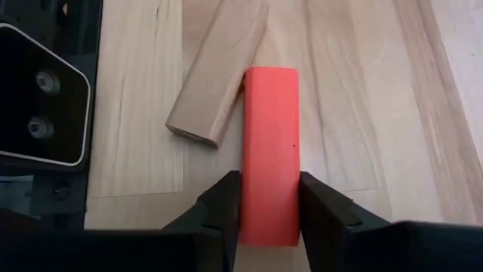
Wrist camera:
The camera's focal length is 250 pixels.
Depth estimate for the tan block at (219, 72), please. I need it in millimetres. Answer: 102 mm
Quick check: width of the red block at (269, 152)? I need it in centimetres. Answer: 2.2 cm
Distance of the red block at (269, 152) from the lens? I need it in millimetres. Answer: 97 mm
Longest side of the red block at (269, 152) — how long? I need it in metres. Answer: 0.072 m
